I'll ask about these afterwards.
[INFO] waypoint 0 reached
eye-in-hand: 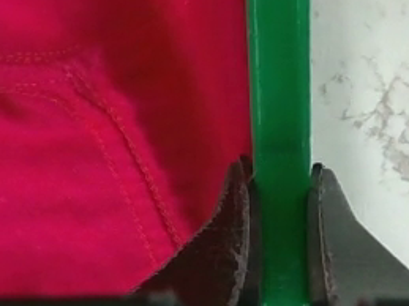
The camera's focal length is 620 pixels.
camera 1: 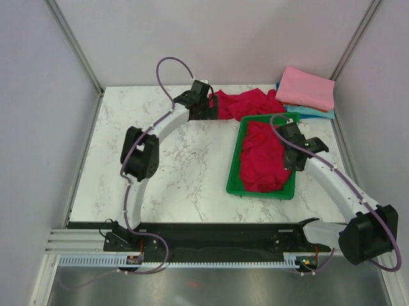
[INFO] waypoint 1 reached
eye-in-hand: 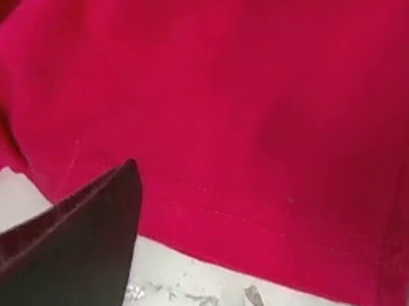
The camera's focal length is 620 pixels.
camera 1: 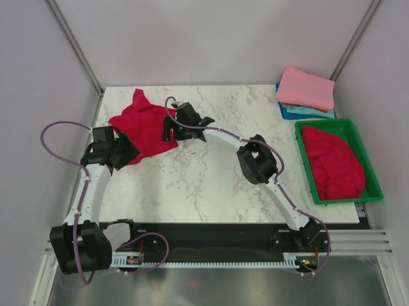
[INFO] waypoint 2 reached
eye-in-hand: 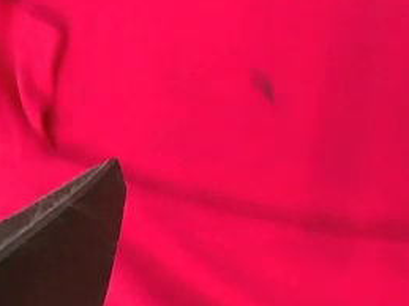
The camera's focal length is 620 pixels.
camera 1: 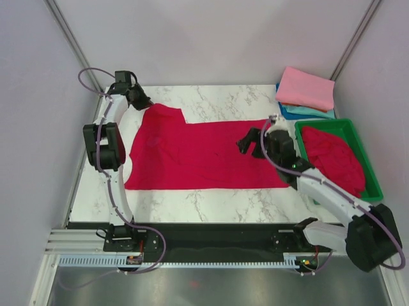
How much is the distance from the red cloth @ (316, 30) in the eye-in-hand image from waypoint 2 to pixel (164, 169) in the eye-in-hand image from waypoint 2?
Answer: About 12.1 centimeters, straight-line.
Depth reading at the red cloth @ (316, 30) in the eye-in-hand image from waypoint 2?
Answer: The camera is 31.5 centimeters from the red cloth @ (316, 30) in the eye-in-hand image from waypoint 2.
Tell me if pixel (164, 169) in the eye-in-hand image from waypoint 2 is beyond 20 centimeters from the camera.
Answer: Yes.
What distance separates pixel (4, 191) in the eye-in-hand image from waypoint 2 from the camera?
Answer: Around 45.3 centimeters.
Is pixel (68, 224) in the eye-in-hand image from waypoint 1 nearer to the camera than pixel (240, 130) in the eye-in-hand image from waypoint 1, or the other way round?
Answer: pixel (68, 224) in the eye-in-hand image from waypoint 1
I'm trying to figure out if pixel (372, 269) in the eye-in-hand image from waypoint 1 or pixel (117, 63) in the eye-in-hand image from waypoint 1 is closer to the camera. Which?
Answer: Pixel (372, 269) in the eye-in-hand image from waypoint 1 is the nearer one.
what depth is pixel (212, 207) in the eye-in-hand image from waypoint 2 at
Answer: 34.7 centimeters or so.
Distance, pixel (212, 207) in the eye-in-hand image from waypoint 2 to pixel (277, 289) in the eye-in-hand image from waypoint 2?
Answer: The distance is about 5.9 centimeters.
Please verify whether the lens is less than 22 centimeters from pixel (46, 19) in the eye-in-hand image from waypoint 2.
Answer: No.
